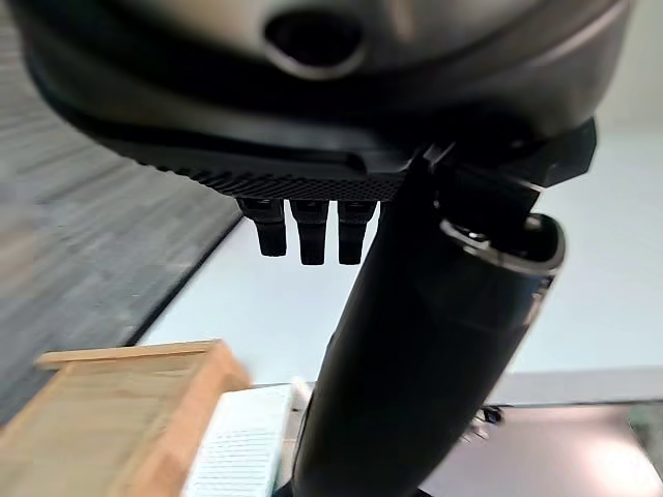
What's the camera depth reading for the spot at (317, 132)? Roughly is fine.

61mm.

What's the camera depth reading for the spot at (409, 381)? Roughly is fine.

76mm.

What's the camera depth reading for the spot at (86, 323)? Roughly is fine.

799mm.

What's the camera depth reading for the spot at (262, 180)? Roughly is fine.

78mm.

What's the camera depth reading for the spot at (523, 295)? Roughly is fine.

65mm.

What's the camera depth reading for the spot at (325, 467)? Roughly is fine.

94mm.

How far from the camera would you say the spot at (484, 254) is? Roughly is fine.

63mm.

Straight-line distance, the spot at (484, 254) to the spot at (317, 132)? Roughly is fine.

41mm.

